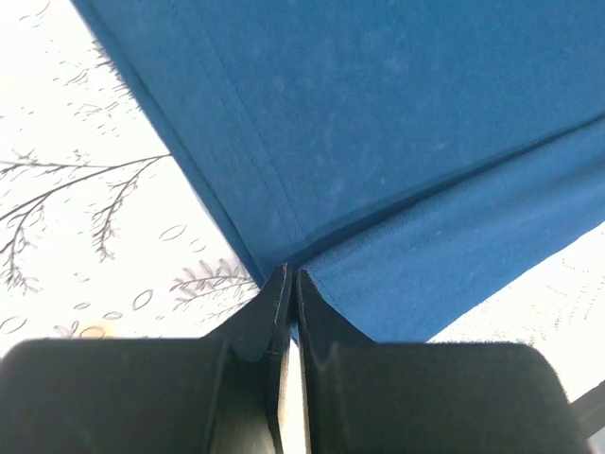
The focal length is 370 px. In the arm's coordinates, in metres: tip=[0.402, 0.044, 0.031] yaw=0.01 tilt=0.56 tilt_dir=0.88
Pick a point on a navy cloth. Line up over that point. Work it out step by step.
Navy cloth: pixel (314, 117)
Going straight down, the gripper lands at: (278, 256)
Error right in the picture ≈ 0.017 m
Error up in the picture ≈ 0.058 m
Picture right, in the arm's axes = (cos(yaw), sin(yaw)) = (cos(0.01), sin(0.01)) = (1.000, 0.010)
Picture up, in the arm's axes = (-sin(yaw), cos(yaw)) = (-0.010, 1.000)
Move = error right × picture right + error up × picture up = 0.017 × (1.000, 0.010) + 0.058 × (-0.010, 1.000) = (0.016, 0.058) m
New position = tip + move = (0.402, 0.044) + (0.016, 0.058) = (0.418, 0.102) m
Distance to move = √(0.016² + 0.058²) = 0.060 m
Lined up before the move (within 0.02 m)? 0.060 ≥ 0.02, so no
